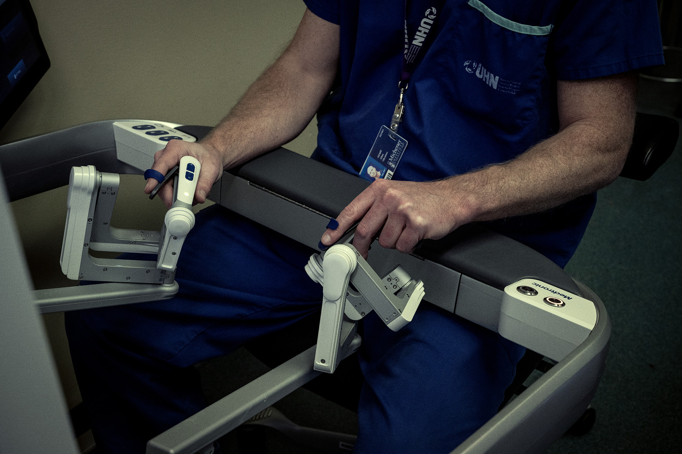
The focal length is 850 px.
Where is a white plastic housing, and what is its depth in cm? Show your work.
Location: (333, 304)
Edges: (324, 371), (341, 244)
Apparent size = √((341 - 324)² + (371 - 244)²) = 128 px
Real size ≈ 12.8 cm
Depth = focal length · real size / apparent size = 850 · 12.8 / 128 = 85.0 cm
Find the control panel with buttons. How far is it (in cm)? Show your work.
Location: (145, 140)
Edges: (116, 145), (194, 137)
Apparent size = √((194 - 116)² + (145 - 137)²) = 78 px
Real size ≈ 10.3 cm
Depth = focal length · real size / apparent size = 850 · 10.3 / 78 = 112.2 cm
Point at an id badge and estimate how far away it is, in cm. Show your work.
Location: (383, 155)
Edges: (369, 181), (395, 134)
Apparent size = √((395 - 369)² + (181 - 134)²) = 54 px
Real size ≈ 7.0 cm
Depth = focal length · real size / apparent size = 850 · 7.0 / 54 = 110.2 cm
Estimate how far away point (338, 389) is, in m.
1.012
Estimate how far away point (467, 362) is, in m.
0.921
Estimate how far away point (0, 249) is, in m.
0.536
